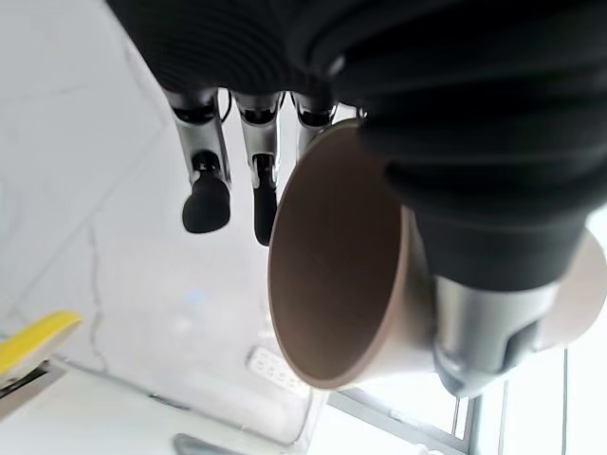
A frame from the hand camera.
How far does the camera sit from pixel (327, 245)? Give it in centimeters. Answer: About 14.6 cm
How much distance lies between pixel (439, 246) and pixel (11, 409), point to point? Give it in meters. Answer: About 0.481 m
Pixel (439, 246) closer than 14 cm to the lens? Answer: Yes
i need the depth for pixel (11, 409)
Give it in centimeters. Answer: About 32.3 cm
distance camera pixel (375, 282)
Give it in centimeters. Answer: About 14.6 cm
